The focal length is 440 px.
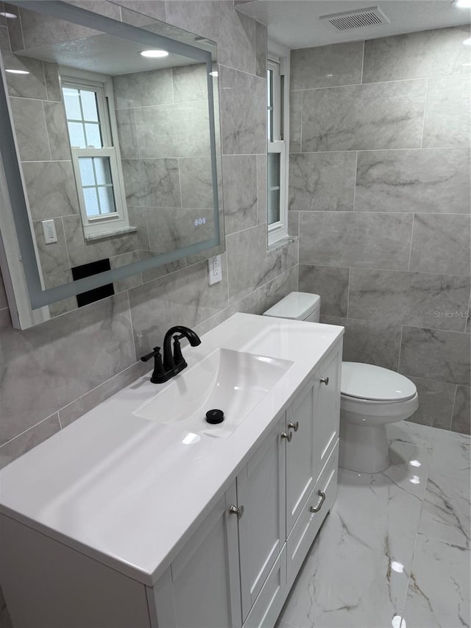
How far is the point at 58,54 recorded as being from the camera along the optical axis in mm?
1086

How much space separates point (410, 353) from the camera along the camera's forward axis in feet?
8.76

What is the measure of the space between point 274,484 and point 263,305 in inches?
46.8

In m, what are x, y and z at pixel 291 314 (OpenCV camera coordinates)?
(0.29, 0.00, 2.32)

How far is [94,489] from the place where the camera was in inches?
39.6

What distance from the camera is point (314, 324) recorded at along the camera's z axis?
192 centimetres

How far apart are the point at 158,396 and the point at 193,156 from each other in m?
0.88

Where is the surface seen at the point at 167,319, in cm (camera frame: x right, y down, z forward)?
(-25, 2, 165)

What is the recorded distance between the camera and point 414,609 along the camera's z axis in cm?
167

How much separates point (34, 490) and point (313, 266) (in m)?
2.15

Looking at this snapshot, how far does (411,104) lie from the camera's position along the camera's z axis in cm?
229

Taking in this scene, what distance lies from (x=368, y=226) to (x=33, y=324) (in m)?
2.03

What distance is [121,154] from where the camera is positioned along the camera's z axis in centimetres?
132

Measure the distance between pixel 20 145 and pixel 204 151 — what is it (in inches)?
31.6

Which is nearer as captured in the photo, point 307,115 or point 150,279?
point 150,279

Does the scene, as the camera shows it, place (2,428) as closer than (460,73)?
Yes

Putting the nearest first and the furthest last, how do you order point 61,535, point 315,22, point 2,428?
point 61,535, point 2,428, point 315,22

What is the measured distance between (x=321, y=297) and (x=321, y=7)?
5.12 ft

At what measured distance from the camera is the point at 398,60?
88.7 inches

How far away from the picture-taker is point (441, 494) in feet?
7.25

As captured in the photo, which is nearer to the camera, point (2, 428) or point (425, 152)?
point (2, 428)

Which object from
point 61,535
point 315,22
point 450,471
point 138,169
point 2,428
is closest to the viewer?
point 61,535

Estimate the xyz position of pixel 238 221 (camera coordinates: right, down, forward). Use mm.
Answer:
(12, -422, 2031)
